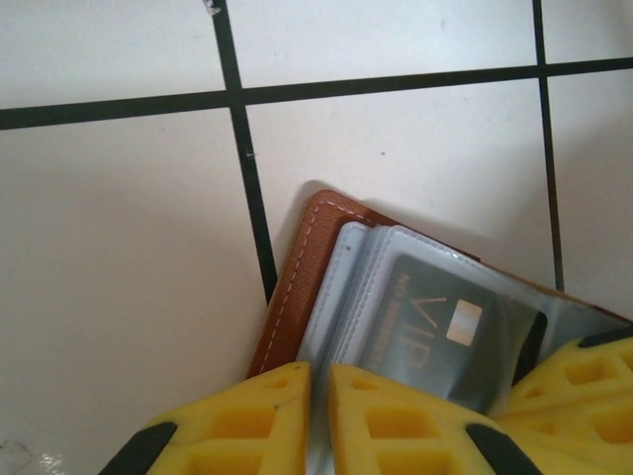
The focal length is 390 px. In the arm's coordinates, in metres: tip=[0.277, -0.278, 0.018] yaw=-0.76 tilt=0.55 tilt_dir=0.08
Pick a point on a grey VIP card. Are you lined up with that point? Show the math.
Grey VIP card: pixel (447, 336)
Spot straight below the gripper: (320, 382)
Gap right in the picture ~ 0.034 m
Gap up in the picture ~ 0.009 m
Picture right, in the arm's axes = (cos(yaw), sin(yaw)) = (cos(-0.76), sin(-0.76)) = (0.725, -0.689)
Picture up, in the arm's axes = (-sin(yaw), cos(yaw)) = (0.689, 0.725)
Move = gap right * picture right + gap up * picture up = 0.034 * (0.725, -0.689) + 0.009 * (0.689, 0.725) = (0.031, -0.017) m
Goal = tip + move = (0.277, -0.278) + (0.031, -0.017) = (0.308, -0.295) m
Length of the move = sqrt(0.031**2 + (-0.017)**2) = 0.035 m
Lined up (within 0.02 m)? 0.035 >= 0.02, so no
